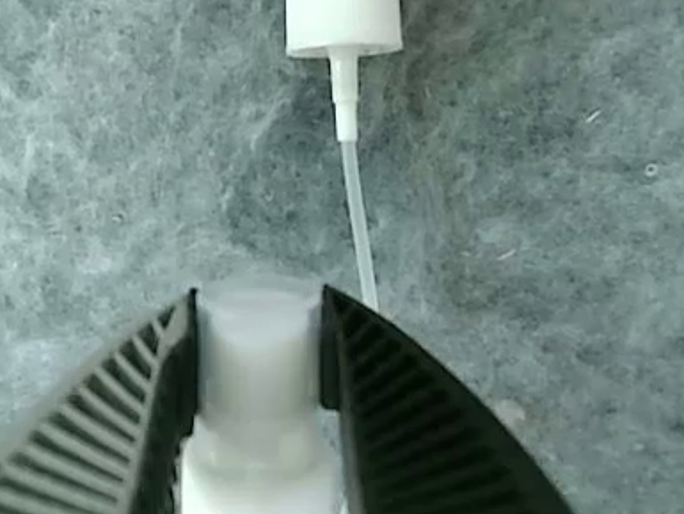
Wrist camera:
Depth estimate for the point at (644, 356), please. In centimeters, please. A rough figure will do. about 17 centimeters
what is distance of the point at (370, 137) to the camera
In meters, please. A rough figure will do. about 0.16 meters
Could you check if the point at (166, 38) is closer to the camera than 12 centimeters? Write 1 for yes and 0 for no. 0
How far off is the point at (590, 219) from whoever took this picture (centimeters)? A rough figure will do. about 17 centimeters
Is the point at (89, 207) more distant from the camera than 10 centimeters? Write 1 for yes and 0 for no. 1
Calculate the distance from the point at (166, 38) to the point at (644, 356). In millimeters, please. about 118 millimeters
